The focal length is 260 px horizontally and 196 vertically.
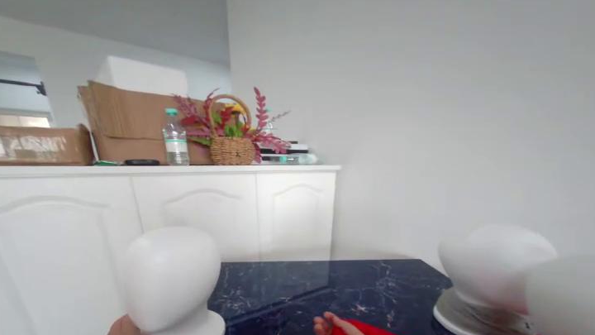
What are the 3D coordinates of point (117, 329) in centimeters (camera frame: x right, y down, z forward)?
(-31.3, 36.2, 35.4)

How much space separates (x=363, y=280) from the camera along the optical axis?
2.258ft

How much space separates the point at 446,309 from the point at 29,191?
1.047 metres

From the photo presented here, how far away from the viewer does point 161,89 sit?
91.0 cm

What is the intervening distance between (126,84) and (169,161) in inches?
11.70

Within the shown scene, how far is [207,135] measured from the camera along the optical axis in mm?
922

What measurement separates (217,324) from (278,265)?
388 mm

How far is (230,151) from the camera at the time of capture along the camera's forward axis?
879 millimetres

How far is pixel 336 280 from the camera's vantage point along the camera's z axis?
684 millimetres

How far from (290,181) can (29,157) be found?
76.1cm

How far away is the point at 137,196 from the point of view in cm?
74.5

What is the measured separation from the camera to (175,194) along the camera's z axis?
804 millimetres

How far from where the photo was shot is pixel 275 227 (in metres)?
1.033

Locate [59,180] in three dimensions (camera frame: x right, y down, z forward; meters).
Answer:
(-0.612, 0.041, 0.657)

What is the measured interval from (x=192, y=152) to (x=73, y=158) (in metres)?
0.341

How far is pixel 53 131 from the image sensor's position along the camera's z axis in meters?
0.662

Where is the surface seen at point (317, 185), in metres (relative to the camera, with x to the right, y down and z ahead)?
(0.083, 0.106, 1.148)

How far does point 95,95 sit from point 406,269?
1127 mm
